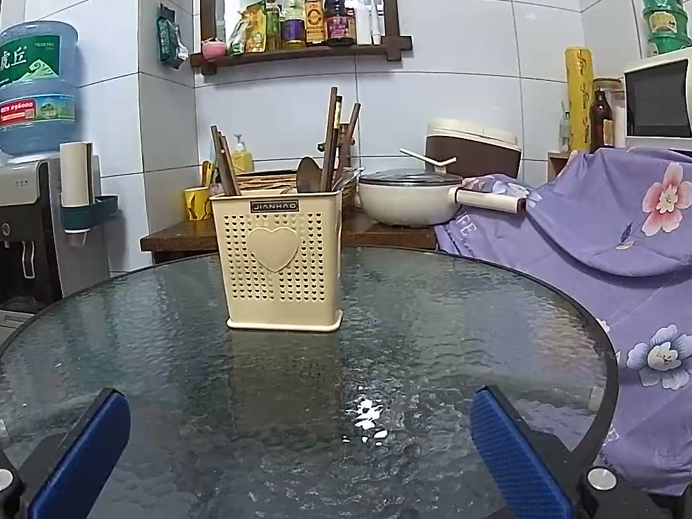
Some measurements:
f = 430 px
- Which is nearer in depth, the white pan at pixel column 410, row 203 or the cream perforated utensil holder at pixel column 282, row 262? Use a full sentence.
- Weighing the white pan at pixel column 410, row 203 against the cream perforated utensil holder at pixel column 282, row 262 for camera distance, the nearer is the cream perforated utensil holder.
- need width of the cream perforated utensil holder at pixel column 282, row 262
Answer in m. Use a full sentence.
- In reality, the cream perforated utensil holder at pixel column 282, row 262 is 0.133m wide.
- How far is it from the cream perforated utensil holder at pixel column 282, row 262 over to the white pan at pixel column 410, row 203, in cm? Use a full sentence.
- The segment joining the cream perforated utensil holder at pixel column 282, row 262 and the white pan at pixel column 410, row 203 has a length of 63.0cm.
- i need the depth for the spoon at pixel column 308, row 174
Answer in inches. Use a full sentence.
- The spoon at pixel column 308, row 174 has a depth from the camera of 18.6in.
